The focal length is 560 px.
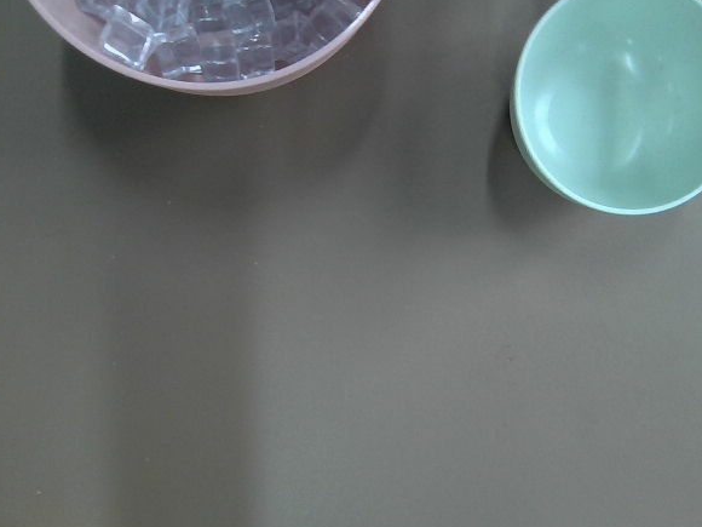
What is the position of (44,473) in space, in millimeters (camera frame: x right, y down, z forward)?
(-197, 134, 360)

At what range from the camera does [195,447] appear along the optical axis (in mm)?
365

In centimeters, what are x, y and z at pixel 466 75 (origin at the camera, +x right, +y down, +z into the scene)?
(7.6, -12.4, 36.9)

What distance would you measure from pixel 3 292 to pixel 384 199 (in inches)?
9.83

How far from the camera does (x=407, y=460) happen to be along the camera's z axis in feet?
1.22

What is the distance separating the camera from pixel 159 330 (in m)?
0.36

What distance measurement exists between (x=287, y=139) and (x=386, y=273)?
108mm

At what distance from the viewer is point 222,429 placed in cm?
36.6

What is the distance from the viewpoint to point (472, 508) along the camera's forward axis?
1.235 ft

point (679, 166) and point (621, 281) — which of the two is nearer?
point (679, 166)

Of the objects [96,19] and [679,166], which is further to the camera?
[679,166]

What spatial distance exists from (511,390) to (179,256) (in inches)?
9.31

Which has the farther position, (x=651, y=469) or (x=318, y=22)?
(x=651, y=469)

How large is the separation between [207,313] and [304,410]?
0.294 ft

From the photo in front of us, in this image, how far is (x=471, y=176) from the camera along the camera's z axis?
37.1 cm

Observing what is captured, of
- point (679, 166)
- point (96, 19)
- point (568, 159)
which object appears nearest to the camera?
point (96, 19)

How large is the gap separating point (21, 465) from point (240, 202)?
21.9 centimetres

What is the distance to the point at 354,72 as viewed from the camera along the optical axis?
36.5cm

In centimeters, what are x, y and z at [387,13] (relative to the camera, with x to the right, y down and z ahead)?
(2.4, -16.3, 36.5)

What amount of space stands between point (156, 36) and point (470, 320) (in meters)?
0.25

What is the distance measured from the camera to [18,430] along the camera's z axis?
35.8cm

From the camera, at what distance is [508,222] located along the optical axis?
373 mm

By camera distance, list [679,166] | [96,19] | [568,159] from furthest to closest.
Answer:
1. [568,159]
2. [679,166]
3. [96,19]
